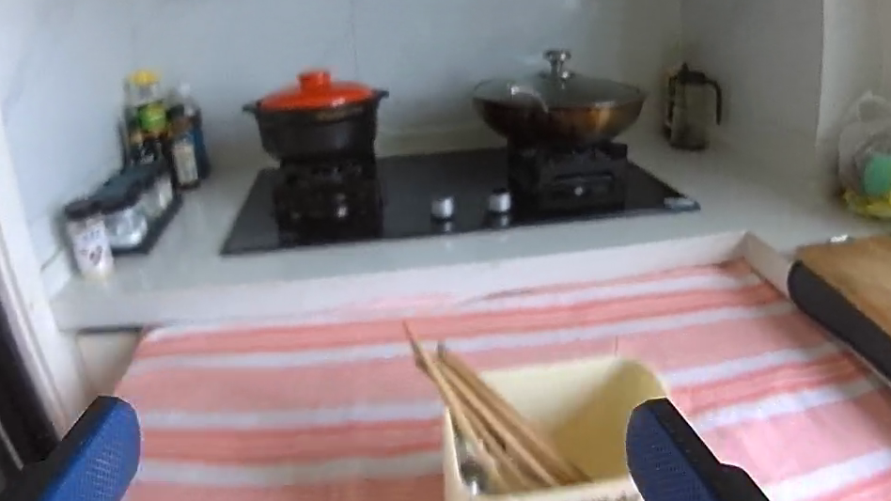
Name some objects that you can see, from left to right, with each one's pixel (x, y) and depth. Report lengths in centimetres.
1. seasoning jar: [86, 231]; 75.9 cm
2. seasoning jar: [126, 224]; 83.9 cm
3. black gas stove: [289, 205]; 95.1 cm
4. black pot: [349, 130]; 93.8 cm
5. wooden chopsticks: [509, 447]; 39.1 cm
6. glass kettle: [693, 103]; 113.6 cm

